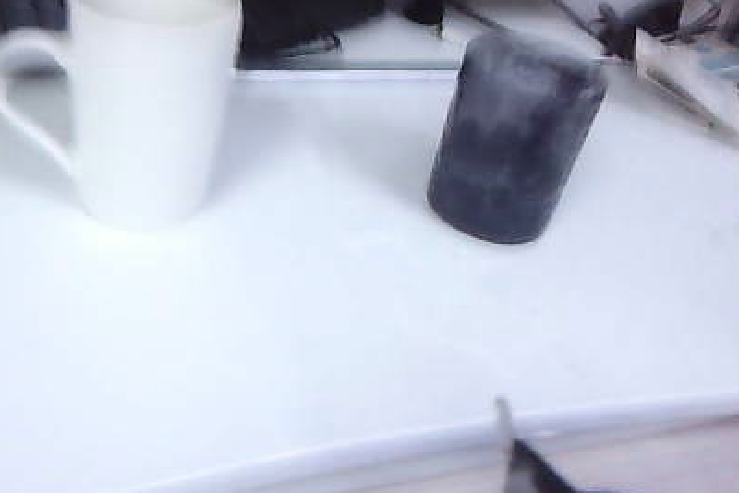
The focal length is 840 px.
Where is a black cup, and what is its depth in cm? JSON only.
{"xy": [527, 100], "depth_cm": 43.0}
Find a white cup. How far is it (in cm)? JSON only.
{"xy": [145, 54], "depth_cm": 38.1}
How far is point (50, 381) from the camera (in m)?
0.354
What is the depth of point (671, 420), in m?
0.397
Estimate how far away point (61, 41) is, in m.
0.409
